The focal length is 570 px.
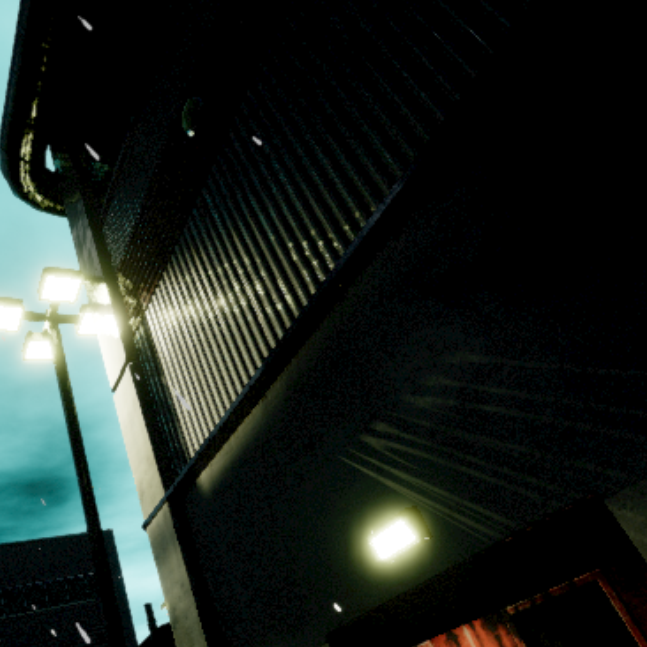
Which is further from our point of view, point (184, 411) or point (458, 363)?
point (184, 411)

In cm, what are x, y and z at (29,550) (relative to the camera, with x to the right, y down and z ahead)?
(-1688, 1291, 2895)

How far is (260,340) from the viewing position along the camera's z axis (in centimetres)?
636

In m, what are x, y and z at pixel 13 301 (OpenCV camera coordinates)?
(-5.81, -0.46, 9.96)

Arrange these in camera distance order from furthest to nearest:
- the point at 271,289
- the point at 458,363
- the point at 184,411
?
the point at 184,411, the point at 271,289, the point at 458,363

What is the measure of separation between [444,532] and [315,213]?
126 inches

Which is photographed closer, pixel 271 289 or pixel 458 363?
pixel 458 363

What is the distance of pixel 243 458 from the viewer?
647 cm

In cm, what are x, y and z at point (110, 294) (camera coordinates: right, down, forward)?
(-376, -54, 963)

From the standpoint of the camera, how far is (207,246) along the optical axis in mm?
7424

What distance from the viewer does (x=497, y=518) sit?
403cm

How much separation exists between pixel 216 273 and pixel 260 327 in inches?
49.8

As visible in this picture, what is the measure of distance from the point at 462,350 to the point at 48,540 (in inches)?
1308

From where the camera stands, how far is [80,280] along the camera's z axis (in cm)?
1015

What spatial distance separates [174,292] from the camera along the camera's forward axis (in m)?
8.11

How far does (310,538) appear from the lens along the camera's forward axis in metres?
5.47

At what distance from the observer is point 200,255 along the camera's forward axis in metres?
7.56

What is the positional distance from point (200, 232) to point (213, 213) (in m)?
0.37

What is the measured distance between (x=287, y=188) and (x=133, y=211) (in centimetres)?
433

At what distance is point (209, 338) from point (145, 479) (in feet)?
8.51

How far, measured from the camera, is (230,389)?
6772mm

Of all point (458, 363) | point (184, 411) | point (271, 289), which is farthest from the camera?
point (184, 411)
